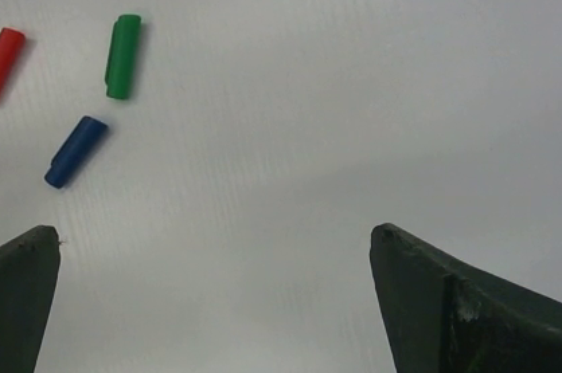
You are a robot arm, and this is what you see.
Is the statement 'the red cap at column 0, row 61 is to the right of the gripper, as the camera sees it' false or true?
Answer: false
If you number the objects in this photo along a horizontal line so that the red cap at column 0, row 61 gets a larger number than the blue cap at column 90, row 130, do you start counting from the left or right?
Answer: right
